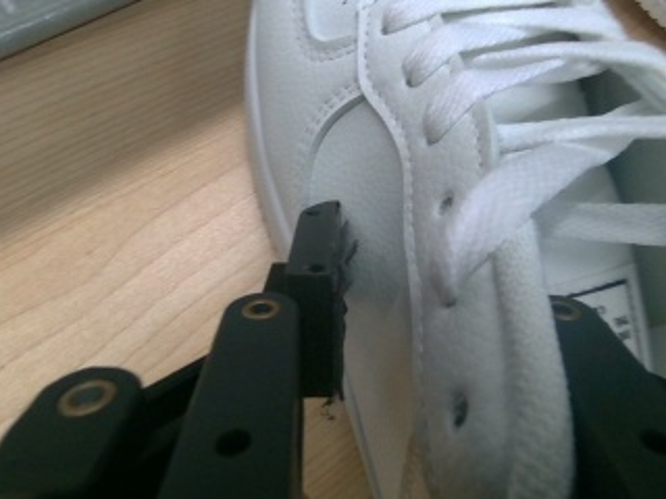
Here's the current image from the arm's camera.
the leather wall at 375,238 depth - 91 millimeters.
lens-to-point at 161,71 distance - 162 millimeters.
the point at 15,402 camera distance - 136 millimeters.
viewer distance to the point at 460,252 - 68 millimeters.
